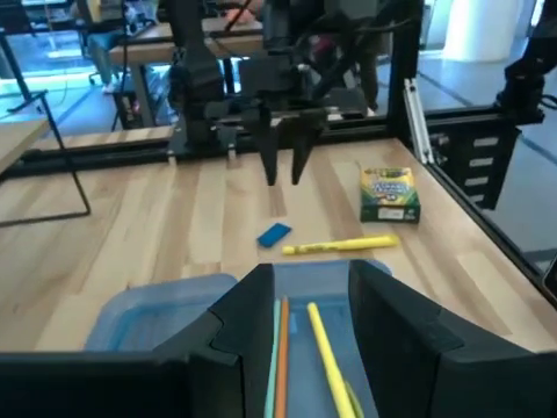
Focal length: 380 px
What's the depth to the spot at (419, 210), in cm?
I'd estimate 47.1 cm.

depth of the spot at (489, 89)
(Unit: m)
About 3.341 m from the camera.

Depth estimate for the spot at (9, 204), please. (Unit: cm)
I'd say 59.0 cm.

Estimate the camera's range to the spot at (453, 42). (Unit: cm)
419.5 cm or so.

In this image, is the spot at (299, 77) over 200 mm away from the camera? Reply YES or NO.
YES

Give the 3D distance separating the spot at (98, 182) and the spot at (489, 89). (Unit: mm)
They're about 3616 mm apart.

